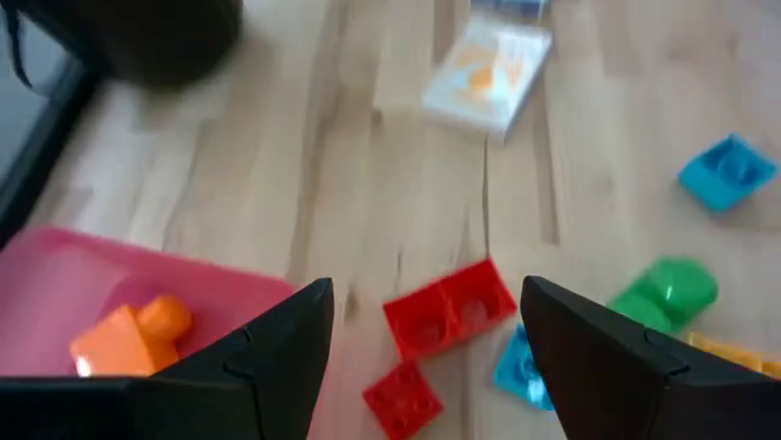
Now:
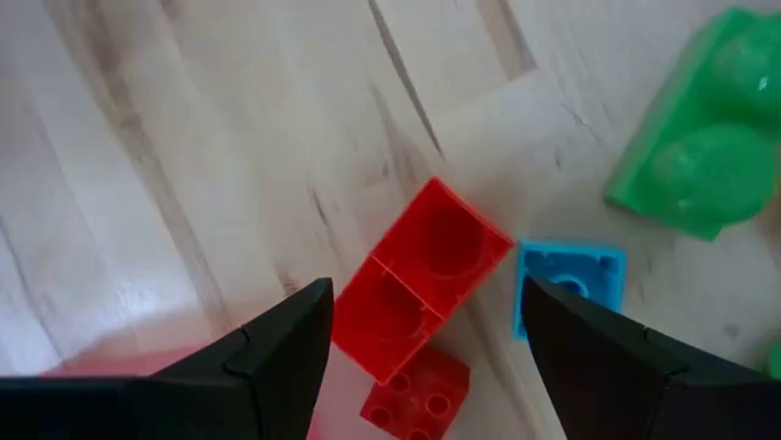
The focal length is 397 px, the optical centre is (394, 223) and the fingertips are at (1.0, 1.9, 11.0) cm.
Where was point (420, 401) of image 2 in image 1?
[411, 397]
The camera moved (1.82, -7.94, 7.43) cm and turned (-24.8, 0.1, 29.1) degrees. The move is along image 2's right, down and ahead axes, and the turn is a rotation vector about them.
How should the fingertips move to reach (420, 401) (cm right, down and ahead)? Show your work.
Same point in image 1: (411, 397)
Lens distortion: small
Corrected for the turn = (411, 397) rotated by (24.8, -0.1, -29.1) degrees = (444, 195)
Shift in y = 195 − 401 = -206 px
Pixels from centre = 195 − 223 = -28 px
Depth = (focal length × move down − pixels from centre × move ahead) / shift = (397 × (-7.94) − (-28) × 7.43) / (-206) = (-3152.18 − (-208.04)) / (-206) = -2944.14 / (-206) = 14.3 cm
Right of the camera = (x − centre x) × depth / focal length = (420 − 394) × 14.3 / 397 = 0.9 cm
Down from the camera = (y − centre y) × depth / focal length = (401 − 223) × 14.3 / 397 = 6.4 cm
From the fingertips = (right, down, depth) − fingertips = (0.9, 6.4, 14.3) − (1.0, 1.9, 11.0) = (-0.1, 4.5, 3.3) cm
Between the fingers? no
